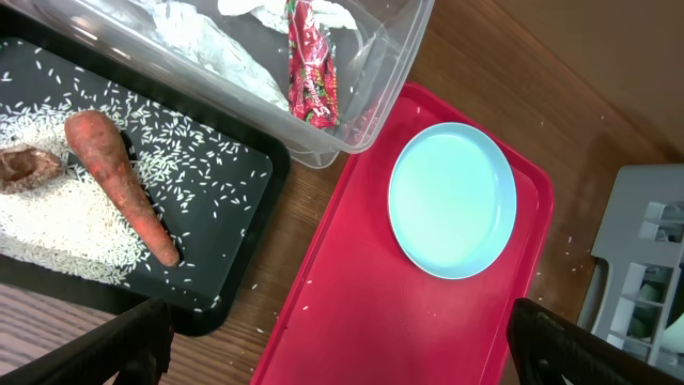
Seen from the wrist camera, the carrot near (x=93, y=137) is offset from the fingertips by 7.7 inches to the left.
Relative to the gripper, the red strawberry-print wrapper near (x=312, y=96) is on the left.
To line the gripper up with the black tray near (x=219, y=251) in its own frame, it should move 4.7 inches to the left and 4.9 inches down.
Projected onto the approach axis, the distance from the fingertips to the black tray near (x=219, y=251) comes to 8.1 inches.
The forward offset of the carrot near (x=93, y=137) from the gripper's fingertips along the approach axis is 7.5 inches.
